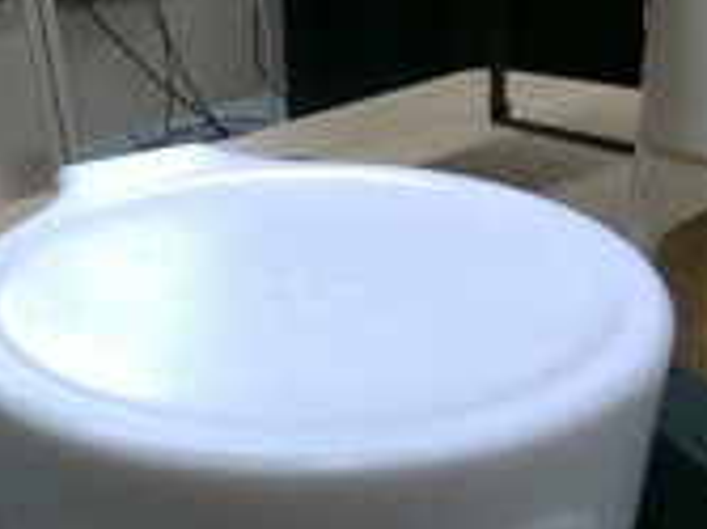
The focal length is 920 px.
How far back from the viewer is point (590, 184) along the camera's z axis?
42.1 cm

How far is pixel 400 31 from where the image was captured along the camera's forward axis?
1.566 meters

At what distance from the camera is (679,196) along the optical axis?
23.6cm

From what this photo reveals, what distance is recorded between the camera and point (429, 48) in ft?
5.030

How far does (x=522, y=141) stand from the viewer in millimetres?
480

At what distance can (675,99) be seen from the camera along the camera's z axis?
0.746 feet

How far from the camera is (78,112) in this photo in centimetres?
150.8

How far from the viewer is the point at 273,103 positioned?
1.774 meters

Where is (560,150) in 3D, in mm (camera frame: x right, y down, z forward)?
(97, -54, 467)

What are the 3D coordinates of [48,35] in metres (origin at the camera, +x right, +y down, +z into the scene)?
(-0.479, -0.359, 1.418)

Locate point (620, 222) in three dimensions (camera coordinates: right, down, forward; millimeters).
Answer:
(101, -15, 379)

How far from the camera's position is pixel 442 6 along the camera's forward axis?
4.866 feet
